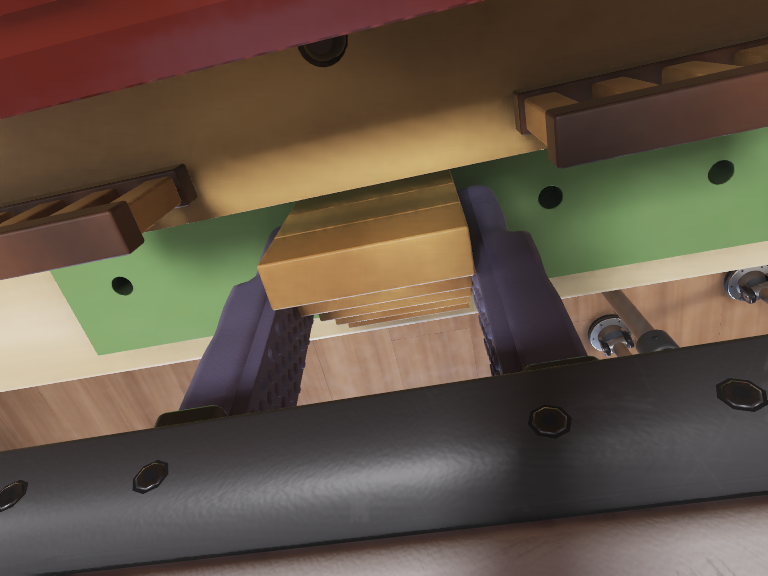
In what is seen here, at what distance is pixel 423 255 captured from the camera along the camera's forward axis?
0.102 metres

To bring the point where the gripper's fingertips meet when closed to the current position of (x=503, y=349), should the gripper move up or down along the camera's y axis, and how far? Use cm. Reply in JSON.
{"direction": "down", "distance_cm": 2.7}

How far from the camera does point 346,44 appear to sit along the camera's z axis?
10.8 cm

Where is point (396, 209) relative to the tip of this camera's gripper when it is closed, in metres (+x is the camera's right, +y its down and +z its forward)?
(0.003, -0.002, -0.035)

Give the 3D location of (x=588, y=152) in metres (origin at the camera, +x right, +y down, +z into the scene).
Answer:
(0.030, -0.020, 0.074)

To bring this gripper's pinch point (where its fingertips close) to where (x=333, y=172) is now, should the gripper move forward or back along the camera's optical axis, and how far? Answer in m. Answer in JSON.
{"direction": "back", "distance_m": 0.043}

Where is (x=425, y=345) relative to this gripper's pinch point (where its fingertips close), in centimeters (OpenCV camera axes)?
(10.2, 15.8, 109.5)

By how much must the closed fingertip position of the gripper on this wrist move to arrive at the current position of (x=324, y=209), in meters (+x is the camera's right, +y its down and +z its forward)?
(-0.016, -0.004, -0.022)

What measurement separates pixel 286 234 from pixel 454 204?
1.55 inches

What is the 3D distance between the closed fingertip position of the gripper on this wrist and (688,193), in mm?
123

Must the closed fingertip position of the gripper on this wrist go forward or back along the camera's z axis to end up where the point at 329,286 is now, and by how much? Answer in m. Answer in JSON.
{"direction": "back", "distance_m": 0.046}

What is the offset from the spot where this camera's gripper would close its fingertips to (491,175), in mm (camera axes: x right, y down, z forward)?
(40, -26, 39)

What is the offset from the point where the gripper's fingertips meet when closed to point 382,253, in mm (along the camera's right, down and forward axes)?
(-1, 9, -50)

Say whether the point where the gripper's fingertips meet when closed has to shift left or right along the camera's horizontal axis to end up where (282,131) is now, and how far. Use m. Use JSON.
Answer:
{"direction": "left", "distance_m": 0.021}

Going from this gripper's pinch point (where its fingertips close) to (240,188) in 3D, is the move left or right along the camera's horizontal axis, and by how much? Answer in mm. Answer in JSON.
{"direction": "left", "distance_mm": 32}

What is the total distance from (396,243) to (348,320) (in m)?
0.067

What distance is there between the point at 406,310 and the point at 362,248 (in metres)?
0.063

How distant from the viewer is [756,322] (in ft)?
3.892

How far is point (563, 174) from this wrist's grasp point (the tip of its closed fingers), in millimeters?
81

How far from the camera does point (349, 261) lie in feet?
0.338
